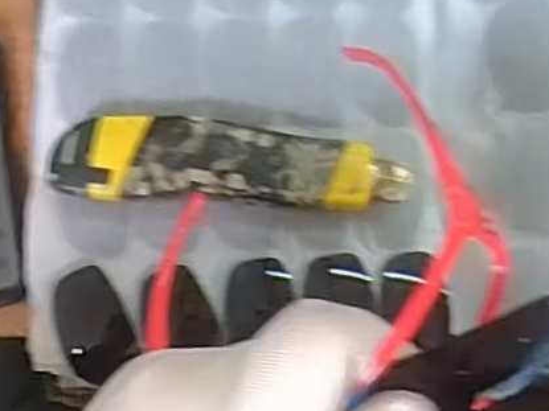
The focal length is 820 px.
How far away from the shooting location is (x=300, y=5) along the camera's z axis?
39.8 centimetres

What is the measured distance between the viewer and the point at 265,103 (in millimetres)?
388

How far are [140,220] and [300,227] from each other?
2.93 inches

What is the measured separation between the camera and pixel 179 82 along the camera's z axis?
392 millimetres

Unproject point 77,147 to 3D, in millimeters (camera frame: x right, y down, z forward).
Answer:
(-89, -26, 363)

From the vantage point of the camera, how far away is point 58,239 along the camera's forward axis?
1.227 feet

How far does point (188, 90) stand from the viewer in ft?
1.282

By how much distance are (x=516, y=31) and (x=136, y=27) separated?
18.0 cm

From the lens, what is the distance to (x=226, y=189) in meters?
0.362

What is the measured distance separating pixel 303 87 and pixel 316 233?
71mm

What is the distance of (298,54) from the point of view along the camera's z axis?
394 millimetres

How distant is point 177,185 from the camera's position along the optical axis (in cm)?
36.1

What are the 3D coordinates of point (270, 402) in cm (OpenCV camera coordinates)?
(-0.1, 4.5, 18.7)

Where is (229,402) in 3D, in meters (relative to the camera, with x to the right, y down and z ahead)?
(-0.011, 0.045, 0.188)

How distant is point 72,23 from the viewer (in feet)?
1.300

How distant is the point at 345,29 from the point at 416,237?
105 mm
